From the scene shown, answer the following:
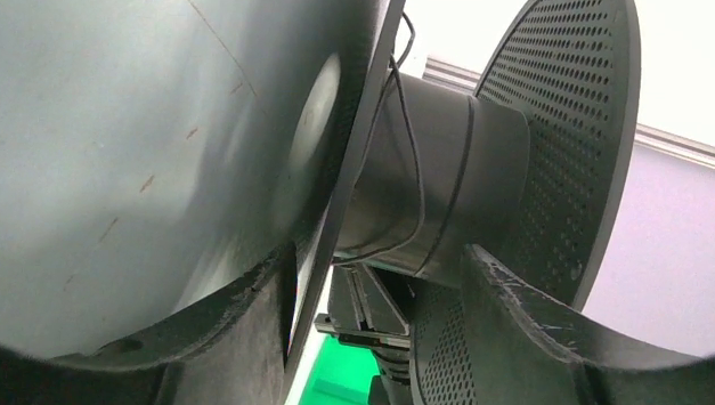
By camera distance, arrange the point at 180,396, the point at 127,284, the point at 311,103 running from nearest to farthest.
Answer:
the point at 180,396
the point at 127,284
the point at 311,103

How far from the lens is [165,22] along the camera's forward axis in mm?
80

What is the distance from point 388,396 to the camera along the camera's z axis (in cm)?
36.4

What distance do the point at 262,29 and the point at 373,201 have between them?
8.9 cm

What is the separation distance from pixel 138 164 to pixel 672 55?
797mm

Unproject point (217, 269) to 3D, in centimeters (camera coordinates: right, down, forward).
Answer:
(-4.0, 1.9, 14.3)

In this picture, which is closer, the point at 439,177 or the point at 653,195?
the point at 439,177

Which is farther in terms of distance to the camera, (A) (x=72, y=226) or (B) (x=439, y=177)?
(B) (x=439, y=177)

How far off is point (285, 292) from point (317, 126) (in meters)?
0.105

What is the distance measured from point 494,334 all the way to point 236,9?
0.085 metres

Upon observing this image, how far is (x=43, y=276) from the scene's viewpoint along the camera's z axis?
0.072 metres

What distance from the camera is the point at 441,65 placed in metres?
0.926

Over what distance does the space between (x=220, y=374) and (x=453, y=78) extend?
36.28 inches

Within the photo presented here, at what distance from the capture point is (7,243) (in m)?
0.063

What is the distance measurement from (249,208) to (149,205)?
6.1cm

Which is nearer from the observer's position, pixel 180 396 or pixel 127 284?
pixel 180 396

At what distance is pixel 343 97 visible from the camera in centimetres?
24.8

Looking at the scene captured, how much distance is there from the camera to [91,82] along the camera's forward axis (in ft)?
0.223

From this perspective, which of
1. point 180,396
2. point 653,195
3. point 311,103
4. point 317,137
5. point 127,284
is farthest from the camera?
point 653,195

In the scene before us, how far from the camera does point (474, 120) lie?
0.193 metres

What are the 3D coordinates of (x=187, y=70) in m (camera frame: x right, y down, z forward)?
(-0.031, -0.024, 0.091)

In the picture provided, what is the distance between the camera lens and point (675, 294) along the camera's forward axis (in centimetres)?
85.0

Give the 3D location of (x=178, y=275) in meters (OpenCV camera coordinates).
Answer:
(-0.042, 0.017, 0.117)
